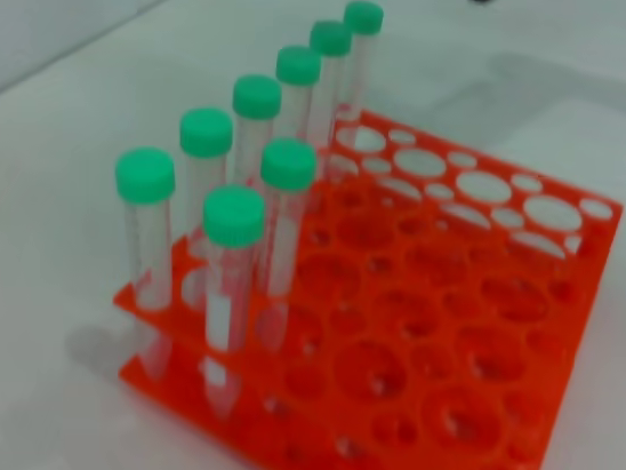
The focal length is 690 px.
Which side of the image would the test tube rack at (440, 301) move toward on its way to the cap at (143, 172), the left or the right?
Left
With respect to the picture, does the cap at (143, 172) head down or up to reach the test tube rack at (440, 301)?
Down
For grasp planning: is the width of the cap at (143, 172) more than 0.9 centimeters? (yes/no)
Yes
